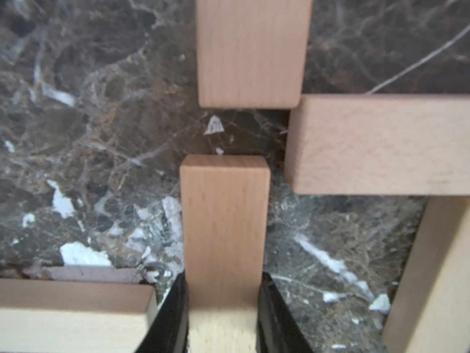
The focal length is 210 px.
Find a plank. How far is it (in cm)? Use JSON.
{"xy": [415, 144], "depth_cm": 6.5}
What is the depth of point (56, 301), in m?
0.09
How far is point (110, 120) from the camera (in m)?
0.08
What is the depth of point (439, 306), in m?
0.09
